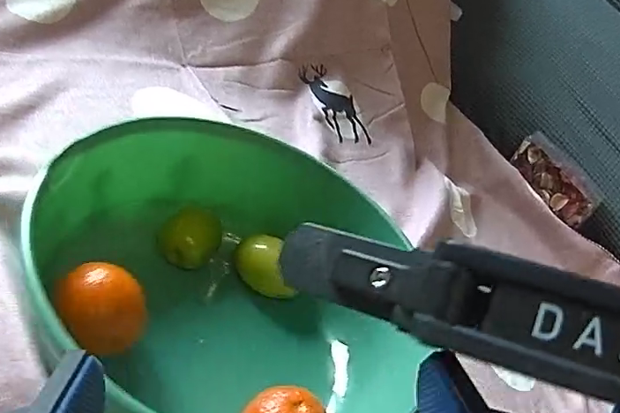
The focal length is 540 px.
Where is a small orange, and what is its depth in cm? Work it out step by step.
Pixel: (100, 303)
Endpoints: (77, 267), (130, 347)
Size in pixels = sqrt((130 - 77)**2 + (347 - 267)**2) = 96 px
Actual size ~ 4.4 cm
Depth = focal length * actual size / size in pixels = 540 * 4.4 / 96 = 24.8 cm
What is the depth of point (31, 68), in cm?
40.7
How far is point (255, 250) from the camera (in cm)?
32.4
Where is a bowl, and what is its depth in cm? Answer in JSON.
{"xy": [209, 350], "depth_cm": 29.0}
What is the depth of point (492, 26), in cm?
71.0
